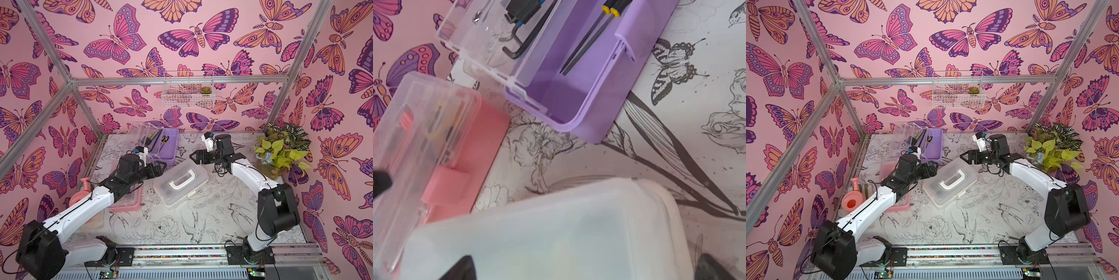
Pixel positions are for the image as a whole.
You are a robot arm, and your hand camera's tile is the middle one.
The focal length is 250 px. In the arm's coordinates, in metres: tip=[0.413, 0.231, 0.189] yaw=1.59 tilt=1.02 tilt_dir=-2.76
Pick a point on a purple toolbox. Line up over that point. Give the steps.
Purple toolbox: at (581, 84)
Going straight down, the gripper lands at: (680, 266)
Gap right in the image ≈ -0.111 m
Gap up in the image ≈ 0.231 m
Image right, in the arm's axes = (cos(yaw), sin(yaw)) = (cos(1.59), sin(1.59)) = (-0.019, 1.000)
Image up, in the arm's axes = (-sin(yaw), cos(yaw)) = (-1.000, -0.019)
Move = gap right * image right + gap up * image up = -0.111 * (-0.019, 1.000) + 0.231 * (-1.000, -0.019) = (-0.229, -0.115) m
Goal = tip + move = (0.413, 0.231) + (-0.229, -0.115) = (0.184, 0.116) m
Distance to move = sqrt((-0.229)^2 + (-0.115)^2) = 0.256 m
Lined up before the move (within 0.02 m)? 0.256 >= 0.02, so no
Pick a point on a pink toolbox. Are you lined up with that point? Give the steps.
Pink toolbox: at (474, 137)
Going straight down, the gripper lands at: (680, 266)
Gap right in the image ≈ -0.264 m
Gap up in the image ≈ 0.159 m
Image right, in the arm's axes = (cos(yaw), sin(yaw)) = (cos(1.59), sin(1.59)) = (-0.019, 1.000)
Image up, in the arm's axes = (-sin(yaw), cos(yaw)) = (-1.000, -0.019)
Move = gap right * image right + gap up * image up = -0.264 * (-0.019, 1.000) + 0.159 * (-1.000, -0.019) = (-0.154, -0.267) m
Goal = tip + move = (0.413, 0.231) + (-0.154, -0.267) = (0.259, -0.036) m
Distance to move = sqrt((-0.154)^2 + (-0.267)^2) = 0.308 m
Lined up (within 0.02 m)? 0.308 >= 0.02, so no
